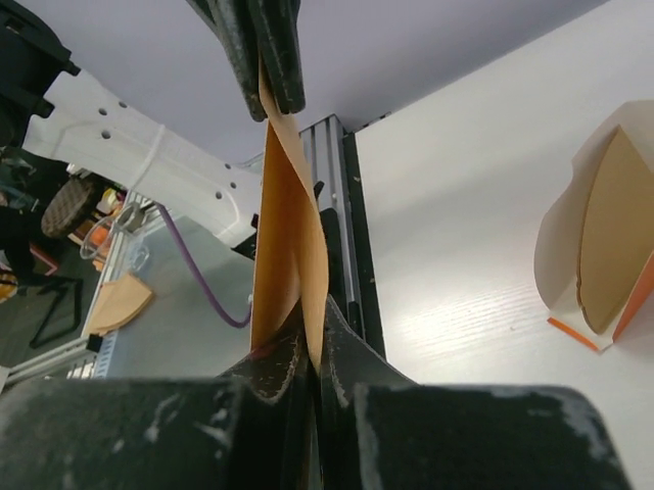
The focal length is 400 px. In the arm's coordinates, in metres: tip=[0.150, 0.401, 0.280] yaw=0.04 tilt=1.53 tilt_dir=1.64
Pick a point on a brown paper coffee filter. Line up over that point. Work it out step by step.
Brown paper coffee filter: at (618, 222)
Spot straight below the gripper: (480, 437)
Gap right in the image ≈ 0.147 m
Gap up in the image ≈ 0.120 m
Image right, in the arm's axes = (cos(yaw), sin(yaw)) = (cos(0.04), sin(0.04)) = (0.999, 0.040)
Image up, in the arm's axes = (-sin(yaw), cos(yaw)) = (-0.040, 0.999)
Move = gap right * image right + gap up * image up = 0.147 * (0.999, 0.040) + 0.120 * (-0.040, 0.999) = (0.142, 0.126) m
New position = tip + move = (0.150, 0.401) + (0.142, 0.126) = (0.292, 0.527) m
Distance to move = sqrt(0.142^2 + 0.126^2) = 0.190 m
Lined up already (within 0.02 m)? 0.190 >= 0.02, so no
